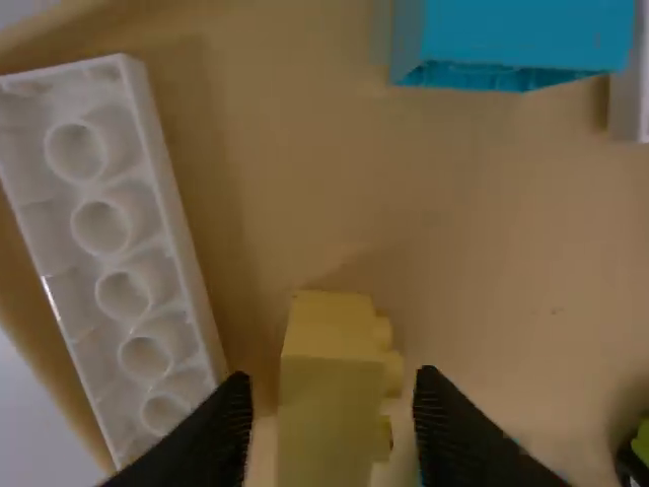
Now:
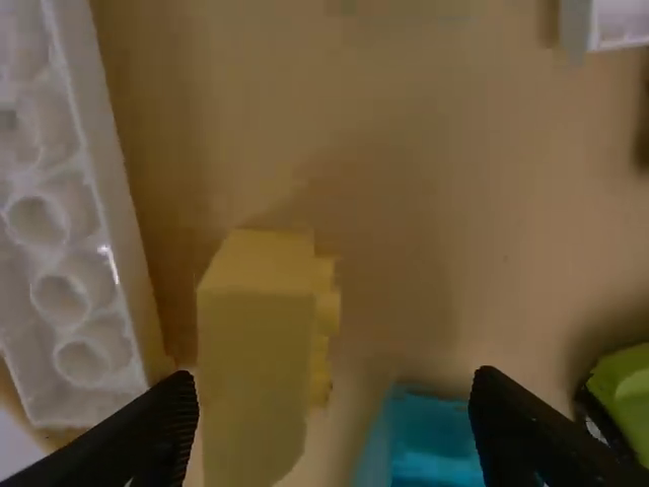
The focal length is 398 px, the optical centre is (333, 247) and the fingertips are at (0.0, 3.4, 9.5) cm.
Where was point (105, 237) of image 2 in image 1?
[187, 302]
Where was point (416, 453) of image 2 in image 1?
out of view
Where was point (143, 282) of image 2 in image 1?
[218, 340]
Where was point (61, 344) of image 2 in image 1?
[145, 400]
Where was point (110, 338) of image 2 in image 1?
[189, 392]
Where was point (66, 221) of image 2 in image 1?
[148, 290]
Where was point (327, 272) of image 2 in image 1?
[386, 333]
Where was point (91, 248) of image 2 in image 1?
[174, 310]
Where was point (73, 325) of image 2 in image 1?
[155, 381]
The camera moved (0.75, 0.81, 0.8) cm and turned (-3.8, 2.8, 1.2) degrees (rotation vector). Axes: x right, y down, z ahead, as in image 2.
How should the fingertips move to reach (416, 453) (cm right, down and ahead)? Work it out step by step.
In image 1: out of view, so can't triangulate
Depth by eye ≈ 9.6 cm
Right of the camera = (x - centre x) × depth / focal length = (416 - 333) × 9.6 / 398 = 2.0 cm
Down from the camera = (y - centre y) × depth / focal length = (453 - 247) × 9.6 / 398 = 5.0 cm
From the fingertips = (right, down, depth) - fingertips = (2.0, 5.0, 9.6) - (0.0, 3.4, 9.5) = (2.0, 1.6, 0.1) cm
Between the fingers? maybe
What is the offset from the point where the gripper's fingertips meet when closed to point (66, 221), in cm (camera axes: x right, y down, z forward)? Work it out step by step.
In image 1: (148, 290)
Lens distortion: small
Without the rotation = (148, 290) rotated by (3.8, -2.8, -1.2) degrees = (126, 268)
Shift in x = 126 - 66 = 60 px
Pixels from centre = 126 - 333 = -207 px
Depth = (focal length × move right - pixels from centre × move ahead) / shift = (398 × 0.75 - (-207) × 0.8) / 60 = (298.5 - (-165.6)) / 60 = 464.1 / 60 = 7.7 cm
Right of the camera = (x - centre x) × depth / focal length = (66 - 333) × 7.7 / 398 = -5.2 cm
Down from the camera = (y - centre y) × depth / focal length = (221 - 247) × 7.7 / 398 = -0.5 cm
From the fingertips = (right, down, depth) - fingertips = (-5.2, -0.5, 7.7) - (0.0, 3.4, 9.5) = (-5.2, -3.9, -1.8) cm
Between the fingers? no
